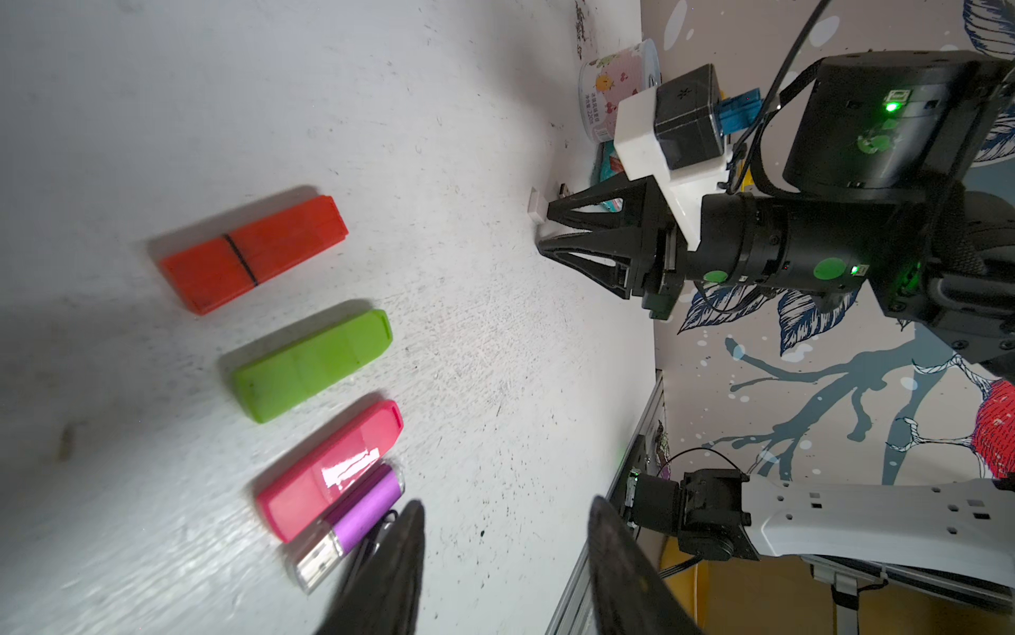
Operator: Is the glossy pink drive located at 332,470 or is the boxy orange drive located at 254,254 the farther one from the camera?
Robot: the glossy pink drive
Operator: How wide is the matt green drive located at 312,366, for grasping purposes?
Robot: about 0.019 meters
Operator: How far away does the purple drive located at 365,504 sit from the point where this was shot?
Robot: about 0.147 meters
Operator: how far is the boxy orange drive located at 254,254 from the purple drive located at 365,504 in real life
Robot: about 0.100 meters
